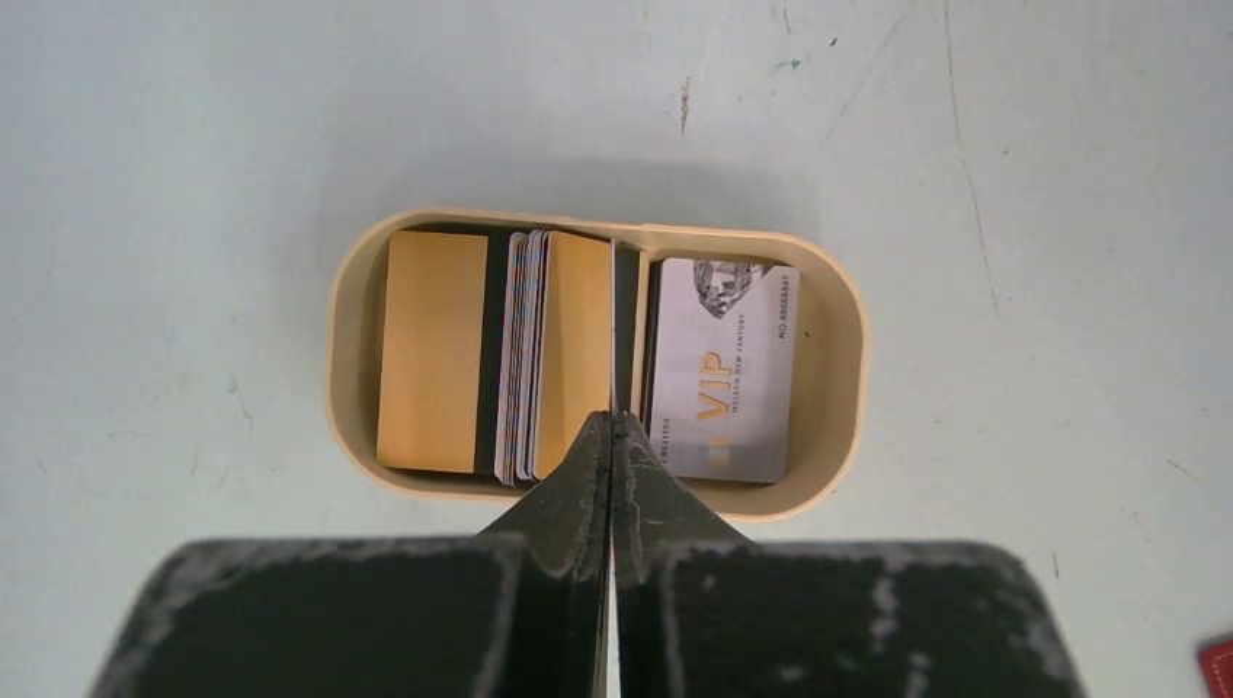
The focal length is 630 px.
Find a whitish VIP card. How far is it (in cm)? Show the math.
Position in the image: (726, 335)
Edges: (714, 477), (730, 262)
Span in pixels = √((730 − 714)² + (477 − 262)²) = 216 px
True span ≈ 8.5 cm
Distance from the camera = focal length × true span / span in pixels = 630 × 8.5 / 216 = 24.8 cm
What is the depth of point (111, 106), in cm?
25.7
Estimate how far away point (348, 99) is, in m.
0.26
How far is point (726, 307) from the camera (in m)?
0.24
